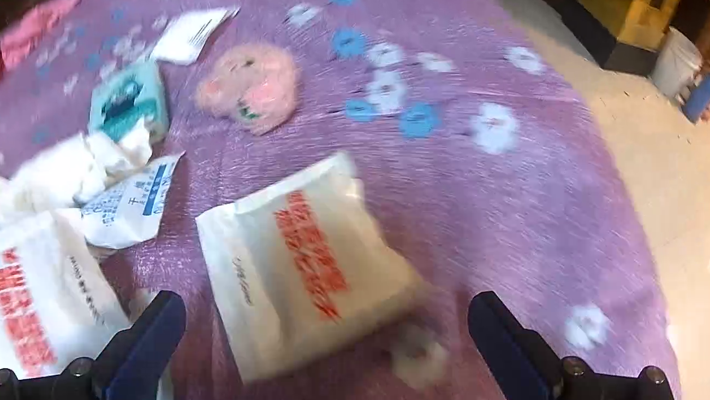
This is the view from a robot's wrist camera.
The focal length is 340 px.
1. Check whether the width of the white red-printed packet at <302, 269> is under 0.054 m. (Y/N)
N
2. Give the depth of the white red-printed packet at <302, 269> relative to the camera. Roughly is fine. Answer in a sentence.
Measured from the camera, the white red-printed packet at <302, 269> is 13 cm away.
